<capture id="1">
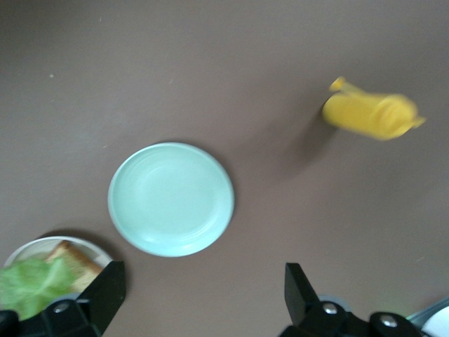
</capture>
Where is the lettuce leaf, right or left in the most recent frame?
left
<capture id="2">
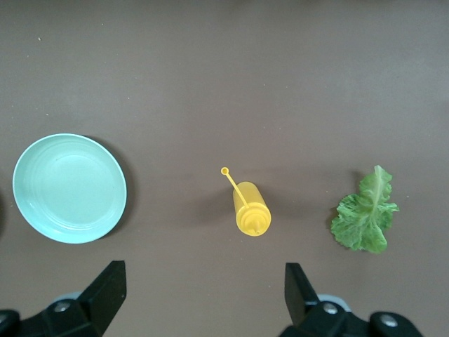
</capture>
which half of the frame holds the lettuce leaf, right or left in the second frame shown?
right
